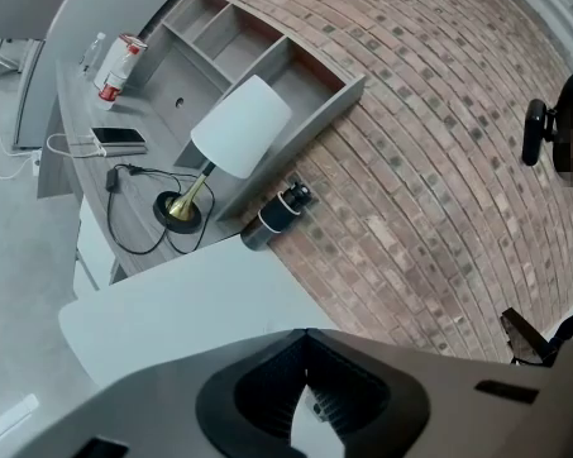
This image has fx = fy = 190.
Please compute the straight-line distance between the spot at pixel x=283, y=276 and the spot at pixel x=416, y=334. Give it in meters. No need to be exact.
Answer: 0.57
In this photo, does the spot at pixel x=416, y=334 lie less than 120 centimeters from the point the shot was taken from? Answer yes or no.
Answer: Yes.
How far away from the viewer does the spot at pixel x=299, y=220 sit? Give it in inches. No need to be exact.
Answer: 26
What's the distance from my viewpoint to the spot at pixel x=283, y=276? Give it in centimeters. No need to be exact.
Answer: 65
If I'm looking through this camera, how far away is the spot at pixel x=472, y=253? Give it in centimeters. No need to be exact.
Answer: 48
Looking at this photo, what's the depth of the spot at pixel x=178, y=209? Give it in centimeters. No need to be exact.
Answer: 45
